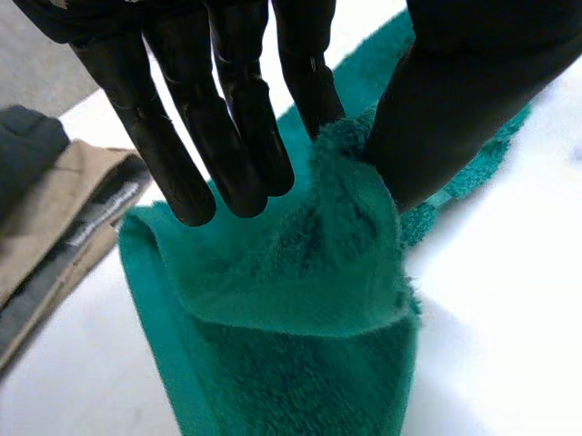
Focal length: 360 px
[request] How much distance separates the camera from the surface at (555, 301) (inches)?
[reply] 5.4 in
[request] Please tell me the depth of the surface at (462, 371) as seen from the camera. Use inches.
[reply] 5.2 in
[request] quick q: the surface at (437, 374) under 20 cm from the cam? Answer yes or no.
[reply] yes
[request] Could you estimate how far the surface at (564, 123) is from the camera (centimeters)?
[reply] 18.7 cm
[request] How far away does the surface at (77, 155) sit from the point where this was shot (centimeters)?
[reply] 31.0 cm
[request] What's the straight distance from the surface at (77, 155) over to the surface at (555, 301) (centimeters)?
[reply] 34.8 cm
